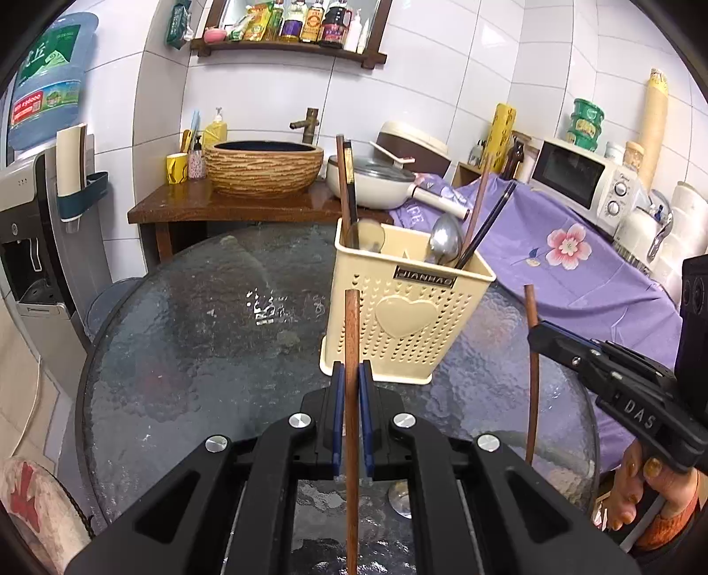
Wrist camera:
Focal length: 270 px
What distance is the pan at (x=375, y=182) from the camera at? Report lengths in centimeters.
Answer:
71.0
What distance is the basin at (x=265, y=168) from the camera at? Report lengths in centimeters.
Answer:
63.0
What distance is the cream perforated utensil holder at (x=409, y=309) from the camera at? Report lengths in centimeters.
Answer:
23.4
What distance is the upright brown wooden chopstick at (x=352, y=336) from the camera at? Report lengths in centimeters.
Answer:
12.6
What distance is point (x=422, y=463) from the camera at? Report lengths in centimeters.
Answer:
6.0
What distance is point (x=204, y=254) from the camera at? Report lengths in centimeters.
Answer:
44.1
How far away from the viewer does the purple flowered cloth at (x=575, y=266) sit? Report lengths in centimeters.
Answer:
60.3
